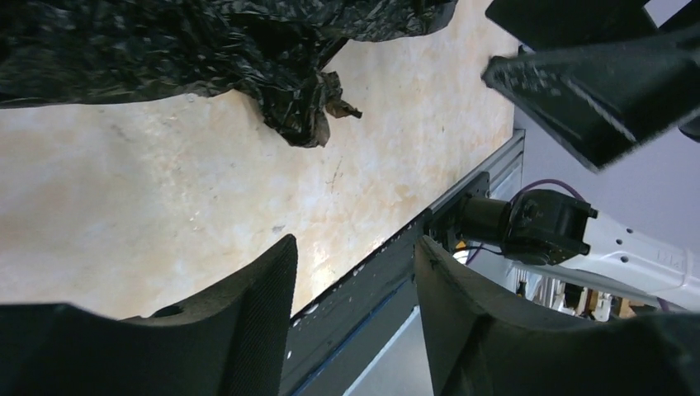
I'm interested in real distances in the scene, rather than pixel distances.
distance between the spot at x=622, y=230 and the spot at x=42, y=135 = 501 mm
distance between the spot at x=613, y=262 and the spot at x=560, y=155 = 362 mm
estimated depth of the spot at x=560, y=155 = 691 mm
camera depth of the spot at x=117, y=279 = 180 mm
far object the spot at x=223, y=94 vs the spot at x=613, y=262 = the spot at x=613, y=262
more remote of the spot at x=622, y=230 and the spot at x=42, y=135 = the spot at x=622, y=230
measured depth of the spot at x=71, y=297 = 166 mm
